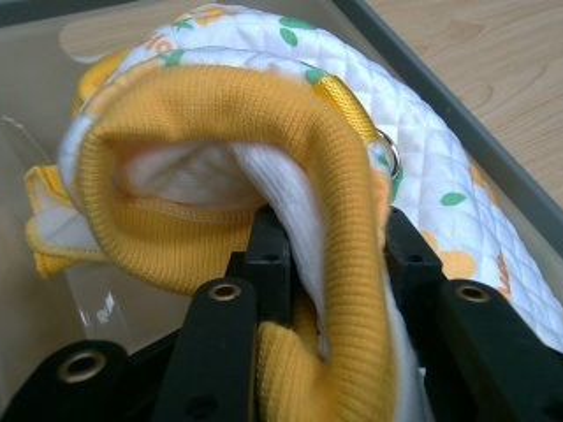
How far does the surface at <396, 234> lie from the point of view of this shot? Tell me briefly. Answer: Its depth is about 3.5 in.
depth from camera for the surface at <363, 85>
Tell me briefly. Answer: About 5.1 in from the camera.
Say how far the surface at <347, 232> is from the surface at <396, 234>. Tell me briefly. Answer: Around 0.7 in, point to point.
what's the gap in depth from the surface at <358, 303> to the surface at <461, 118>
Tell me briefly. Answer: Roughly 3.4 in farther from the camera.
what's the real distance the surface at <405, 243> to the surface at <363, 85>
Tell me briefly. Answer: It's about 2.6 in.
